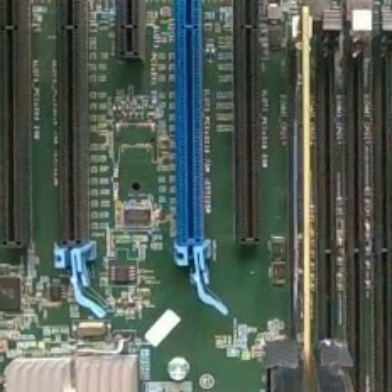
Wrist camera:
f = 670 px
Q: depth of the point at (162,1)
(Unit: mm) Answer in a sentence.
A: From the look of it, the point at (162,1) is 238mm from the camera.
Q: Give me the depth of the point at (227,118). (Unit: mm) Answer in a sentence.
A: Looking through the camera, the point at (227,118) is about 240mm away.
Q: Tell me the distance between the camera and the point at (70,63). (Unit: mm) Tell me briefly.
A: The camera is separated from the point at (70,63) by 234mm.
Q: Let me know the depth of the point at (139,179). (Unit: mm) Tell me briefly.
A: Measured from the camera, the point at (139,179) is 244mm away.
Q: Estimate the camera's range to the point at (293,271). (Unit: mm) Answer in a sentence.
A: The z-distance from the camera to the point at (293,271) is 243mm.
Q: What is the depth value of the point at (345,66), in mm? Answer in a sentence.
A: The range from the camera to the point at (345,66) is 234mm.
